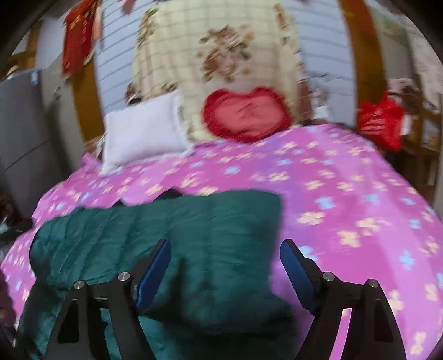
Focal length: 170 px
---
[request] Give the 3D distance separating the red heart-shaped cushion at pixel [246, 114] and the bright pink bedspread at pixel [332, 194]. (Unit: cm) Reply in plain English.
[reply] Close to 61.5 cm.
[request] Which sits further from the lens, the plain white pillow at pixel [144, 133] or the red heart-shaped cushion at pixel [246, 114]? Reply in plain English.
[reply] The red heart-shaped cushion, by depth.
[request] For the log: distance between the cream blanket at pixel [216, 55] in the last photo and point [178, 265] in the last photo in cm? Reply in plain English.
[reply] About 94.3 cm, straight-line.
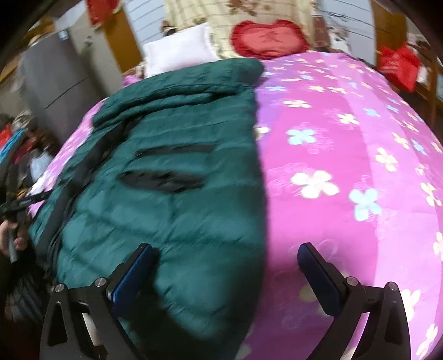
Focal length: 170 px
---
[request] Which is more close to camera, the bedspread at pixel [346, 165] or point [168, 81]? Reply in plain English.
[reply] It's the bedspread at pixel [346, 165].
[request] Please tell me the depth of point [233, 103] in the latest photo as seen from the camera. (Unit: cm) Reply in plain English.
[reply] I'd say 22.7 cm.
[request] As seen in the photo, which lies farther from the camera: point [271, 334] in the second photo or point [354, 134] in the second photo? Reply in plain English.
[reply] The more distant is point [354, 134] in the second photo.
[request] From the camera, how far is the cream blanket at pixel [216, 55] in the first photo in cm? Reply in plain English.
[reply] Somewhere near 66.0 cm.
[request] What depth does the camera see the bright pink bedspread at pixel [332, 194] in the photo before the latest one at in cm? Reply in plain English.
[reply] Roughly 30.9 cm from the viewpoint.
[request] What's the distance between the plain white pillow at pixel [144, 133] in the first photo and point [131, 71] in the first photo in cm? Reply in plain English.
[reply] Looks like 63.7 cm.
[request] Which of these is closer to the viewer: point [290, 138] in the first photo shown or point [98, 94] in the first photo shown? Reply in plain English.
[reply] Looks like point [290, 138] in the first photo shown.
